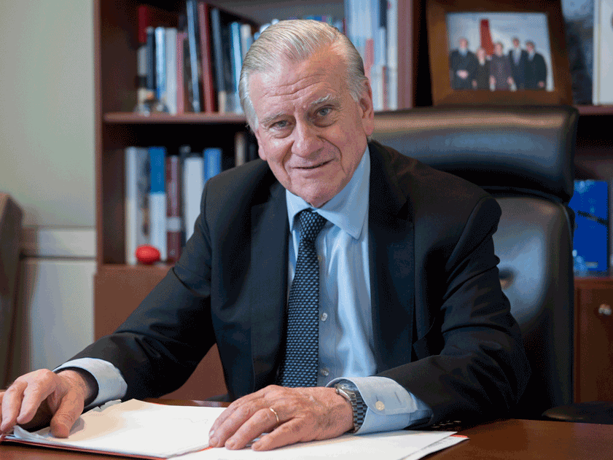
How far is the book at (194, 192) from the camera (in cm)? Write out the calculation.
Opposite edges: (190, 154), (190, 237)
Real size ≈ 27.8 cm
Size in the image = 237 − 154 = 83 px
Focal length ≈ 680 px
Distance from the camera = focal length × real size / size in the image = 680 × 27.8 / 83 = 227.8 cm
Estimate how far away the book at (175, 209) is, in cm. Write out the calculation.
Opposite edges: (174, 155), (173, 262)
Real size ≈ 35.9 cm
Size in the image = √((174 − 173)² + (262 − 155)²) = 107 px
Distance from the camera = focal length × real size / size in the image = 680 × 35.9 / 107 = 228.1 cm
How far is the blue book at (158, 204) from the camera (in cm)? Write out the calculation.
Opposite edges: (159, 147), (161, 260)
Real size ≈ 38.3 cm
Size in the image = √((161 − 159)² + (260 − 147)²) = 113 px
Distance from the camera = focal length × real size / size in the image = 680 × 38.3 / 113 = 230.5 cm
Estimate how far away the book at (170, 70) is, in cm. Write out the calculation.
Opposite edges: (171, 27), (171, 113)
Real size ≈ 28.6 cm
Size in the image = 113 − 27 = 86 px
Distance from the camera = focal length × real size / size in the image = 680 × 28.6 / 86 = 226.1 cm
